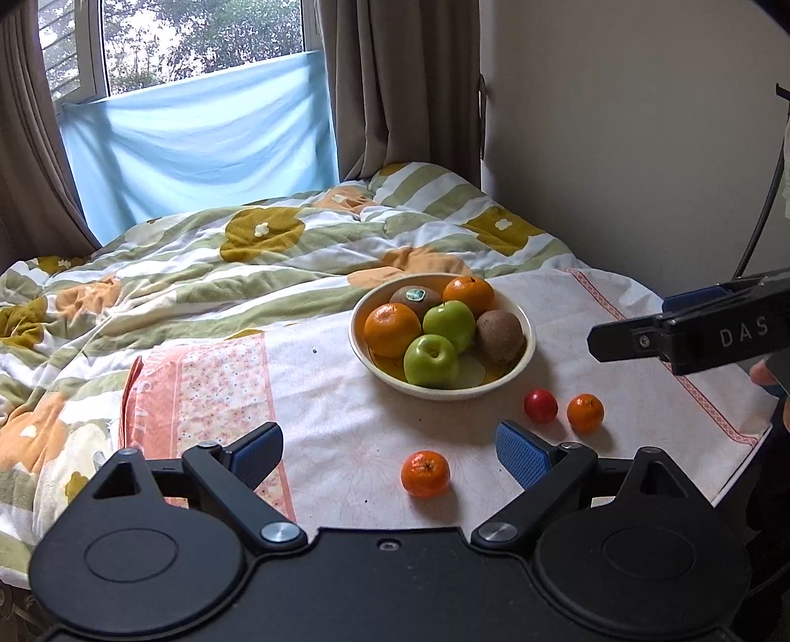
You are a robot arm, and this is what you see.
(1) If the tomato at [541, 409] gets towed away from the middle of the image, which side goes last, right or left?
[A] right
[B] left
Solution: [B]
(2) Imagine arms parked at each side of the frame. Which arm, left or right, would need to stretch more to reach the tomato at [541, 409]?
[A] left
[B] right
Solution: [A]
